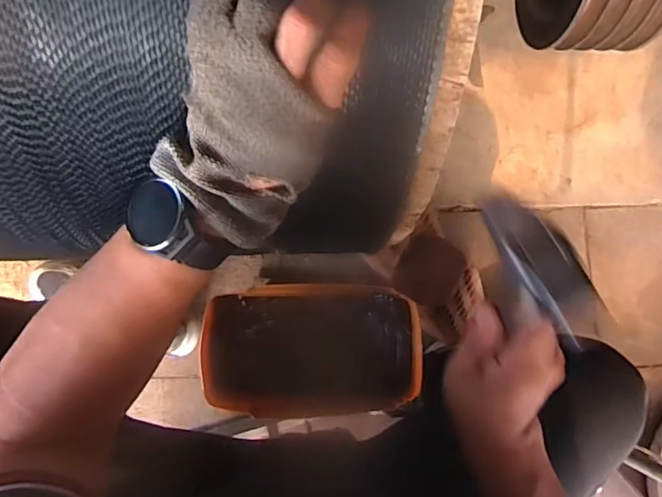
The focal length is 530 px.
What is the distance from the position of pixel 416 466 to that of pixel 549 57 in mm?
764

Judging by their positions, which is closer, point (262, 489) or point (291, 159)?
point (291, 159)

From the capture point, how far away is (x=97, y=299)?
1.082 feet

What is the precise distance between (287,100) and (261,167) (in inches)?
1.79

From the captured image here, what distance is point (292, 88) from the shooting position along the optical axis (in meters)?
0.264

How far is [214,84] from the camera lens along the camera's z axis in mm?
273

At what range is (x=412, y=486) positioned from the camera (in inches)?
23.73

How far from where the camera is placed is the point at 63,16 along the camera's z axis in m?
0.300

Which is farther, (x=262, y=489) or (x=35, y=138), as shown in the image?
(x=262, y=489)

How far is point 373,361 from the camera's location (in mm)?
539

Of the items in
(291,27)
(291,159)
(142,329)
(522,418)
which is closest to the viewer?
(291,27)

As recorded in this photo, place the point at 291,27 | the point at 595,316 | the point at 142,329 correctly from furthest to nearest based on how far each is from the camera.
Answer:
1. the point at 595,316
2. the point at 142,329
3. the point at 291,27

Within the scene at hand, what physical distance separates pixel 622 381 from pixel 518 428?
0.617 ft

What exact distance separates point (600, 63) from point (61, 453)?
1044 millimetres

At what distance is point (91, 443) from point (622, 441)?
18.14 inches

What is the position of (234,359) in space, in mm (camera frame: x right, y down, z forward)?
(-95, 109, 519)

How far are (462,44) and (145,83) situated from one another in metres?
0.199

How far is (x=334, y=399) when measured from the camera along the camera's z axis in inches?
20.79

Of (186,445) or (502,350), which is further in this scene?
(186,445)

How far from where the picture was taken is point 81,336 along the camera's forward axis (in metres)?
0.329

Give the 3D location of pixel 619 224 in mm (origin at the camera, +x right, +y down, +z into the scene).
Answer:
(527, -44, 975)

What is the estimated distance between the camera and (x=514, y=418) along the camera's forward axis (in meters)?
0.382

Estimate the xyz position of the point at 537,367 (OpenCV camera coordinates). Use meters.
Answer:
(0.134, 0.078, 0.346)
